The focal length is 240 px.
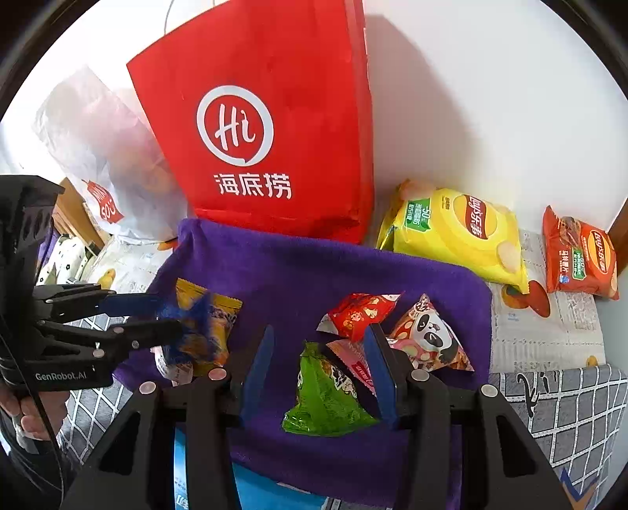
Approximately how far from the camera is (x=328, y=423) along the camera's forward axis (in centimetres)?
13.5

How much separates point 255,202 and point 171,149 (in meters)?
0.122

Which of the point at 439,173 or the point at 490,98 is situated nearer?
the point at 490,98

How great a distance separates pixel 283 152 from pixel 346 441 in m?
0.239

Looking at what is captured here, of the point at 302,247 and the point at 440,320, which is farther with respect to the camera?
the point at 302,247

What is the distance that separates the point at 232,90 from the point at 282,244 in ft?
0.523

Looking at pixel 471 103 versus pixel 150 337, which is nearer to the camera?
pixel 150 337

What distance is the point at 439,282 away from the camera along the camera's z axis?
0.205m

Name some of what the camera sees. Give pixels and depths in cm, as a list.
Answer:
- green packet (326,392): 13.4 cm
- red bag (271,130): 17.3 cm

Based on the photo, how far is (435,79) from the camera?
0.571 ft

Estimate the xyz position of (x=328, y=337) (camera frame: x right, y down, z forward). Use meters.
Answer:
(0.008, 0.061, 0.205)

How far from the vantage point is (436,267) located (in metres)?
0.208

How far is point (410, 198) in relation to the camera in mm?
249

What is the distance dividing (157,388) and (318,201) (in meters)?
0.195

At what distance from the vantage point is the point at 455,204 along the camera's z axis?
0.780 feet

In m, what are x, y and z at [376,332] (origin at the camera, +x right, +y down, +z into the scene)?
(0.026, 0.029, 0.106)

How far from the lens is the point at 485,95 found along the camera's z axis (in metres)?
0.164

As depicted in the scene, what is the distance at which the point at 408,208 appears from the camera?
0.240 m
